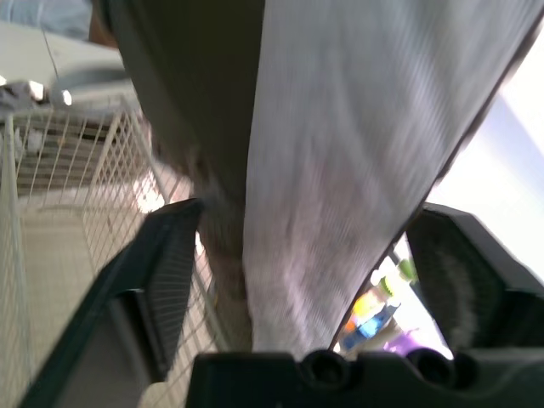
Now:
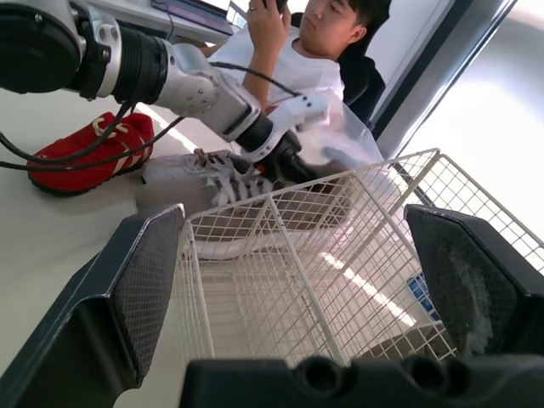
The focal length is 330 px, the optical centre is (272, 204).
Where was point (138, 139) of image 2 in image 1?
out of view
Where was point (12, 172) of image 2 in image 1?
out of view
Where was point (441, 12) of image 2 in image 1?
out of view
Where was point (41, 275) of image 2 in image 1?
out of view
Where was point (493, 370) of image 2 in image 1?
on the gripper
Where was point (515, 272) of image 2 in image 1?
on the gripper
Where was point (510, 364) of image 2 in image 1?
on the gripper
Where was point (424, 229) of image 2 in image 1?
on the gripper
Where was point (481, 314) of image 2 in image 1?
on the gripper
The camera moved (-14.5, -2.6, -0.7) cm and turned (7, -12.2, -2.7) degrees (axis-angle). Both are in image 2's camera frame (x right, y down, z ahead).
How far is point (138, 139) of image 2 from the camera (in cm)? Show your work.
Match in image 1: out of view, so can't triangulate
Estimated depth ≈ 41.4 cm
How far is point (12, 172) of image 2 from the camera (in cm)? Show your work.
Match in image 1: out of view, so can't triangulate
Estimated depth ≈ 36.1 cm
